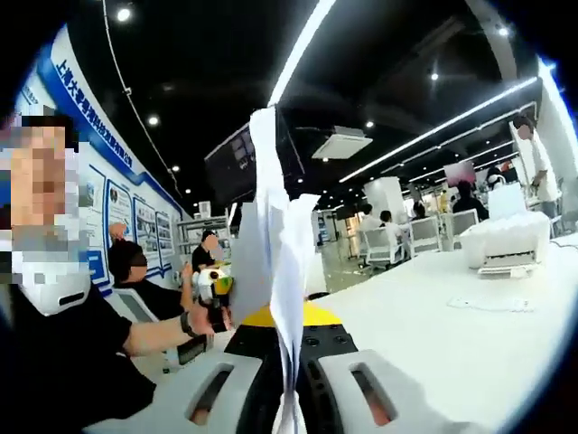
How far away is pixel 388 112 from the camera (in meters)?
2.717

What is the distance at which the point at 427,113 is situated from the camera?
8.479 feet

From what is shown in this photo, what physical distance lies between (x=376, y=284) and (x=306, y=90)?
2.563 metres

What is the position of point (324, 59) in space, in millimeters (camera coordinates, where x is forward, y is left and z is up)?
(1659, -423, 1936)

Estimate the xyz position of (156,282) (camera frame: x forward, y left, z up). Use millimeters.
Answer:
(2432, 2170, -1025)

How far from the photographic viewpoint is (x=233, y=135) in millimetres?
885

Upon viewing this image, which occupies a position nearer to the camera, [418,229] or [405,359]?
[405,359]

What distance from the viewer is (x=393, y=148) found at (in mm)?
4053

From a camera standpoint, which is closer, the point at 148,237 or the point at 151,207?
the point at 148,237

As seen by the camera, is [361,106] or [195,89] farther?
[361,106]

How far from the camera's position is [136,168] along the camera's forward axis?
2129 millimetres

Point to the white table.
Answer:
[452,334]

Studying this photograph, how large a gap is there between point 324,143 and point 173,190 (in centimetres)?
380.5

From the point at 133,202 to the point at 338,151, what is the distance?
3.647 metres

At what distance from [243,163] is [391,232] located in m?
2.537

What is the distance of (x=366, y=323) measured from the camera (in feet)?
1.369

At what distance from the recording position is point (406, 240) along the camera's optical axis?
2557 millimetres

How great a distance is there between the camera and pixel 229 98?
6.936 ft
